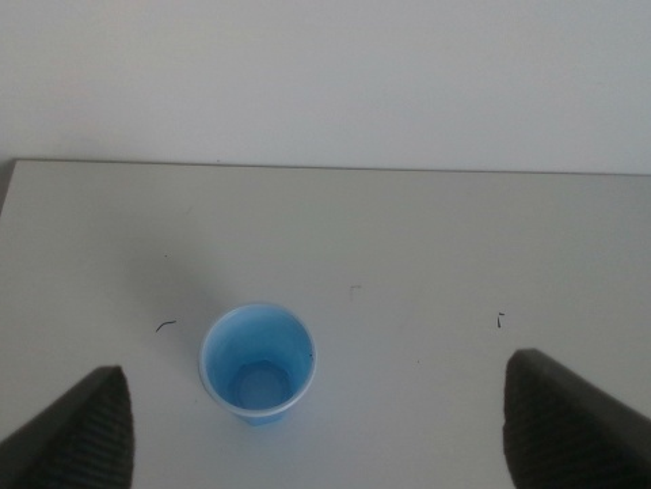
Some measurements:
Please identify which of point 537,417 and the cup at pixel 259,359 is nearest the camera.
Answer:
point 537,417
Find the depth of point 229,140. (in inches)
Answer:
20.2
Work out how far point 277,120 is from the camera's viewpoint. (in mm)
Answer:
491
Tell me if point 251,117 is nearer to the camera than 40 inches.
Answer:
yes
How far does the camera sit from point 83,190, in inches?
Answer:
20.7
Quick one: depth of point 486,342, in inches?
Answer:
18.7
